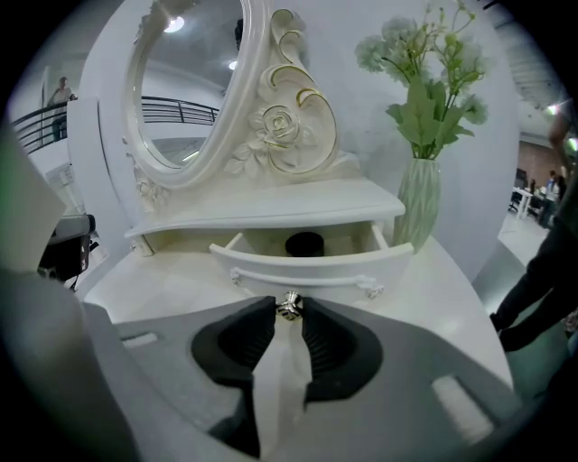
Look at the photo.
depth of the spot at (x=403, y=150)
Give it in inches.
7.1
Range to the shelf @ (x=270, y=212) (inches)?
5.2
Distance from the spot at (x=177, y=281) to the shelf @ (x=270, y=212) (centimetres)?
23.4
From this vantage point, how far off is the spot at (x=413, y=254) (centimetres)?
15.6
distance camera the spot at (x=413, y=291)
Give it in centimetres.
11.7
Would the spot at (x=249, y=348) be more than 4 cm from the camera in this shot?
yes
